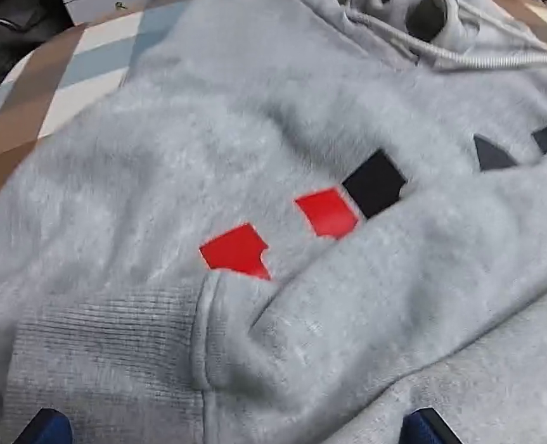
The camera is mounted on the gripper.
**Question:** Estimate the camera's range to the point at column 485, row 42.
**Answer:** 18 cm

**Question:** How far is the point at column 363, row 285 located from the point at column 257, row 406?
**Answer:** 4 cm

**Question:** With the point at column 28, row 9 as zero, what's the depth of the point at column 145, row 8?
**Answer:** -65 cm

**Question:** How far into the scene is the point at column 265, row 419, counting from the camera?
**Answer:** 9 cm

